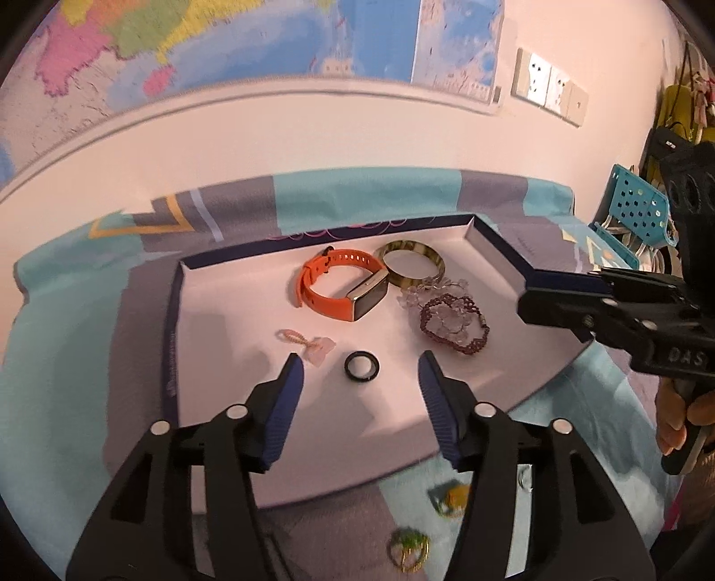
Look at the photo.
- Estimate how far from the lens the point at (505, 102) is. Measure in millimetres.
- 297 millimetres, roughly.
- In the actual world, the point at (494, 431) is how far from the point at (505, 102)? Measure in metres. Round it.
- About 0.43 metres.
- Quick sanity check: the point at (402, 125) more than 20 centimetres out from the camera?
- yep
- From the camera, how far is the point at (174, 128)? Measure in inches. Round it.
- Approximately 8 inches.
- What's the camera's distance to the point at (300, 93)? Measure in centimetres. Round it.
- About 23 centimetres from the camera.
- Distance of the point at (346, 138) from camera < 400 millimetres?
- yep
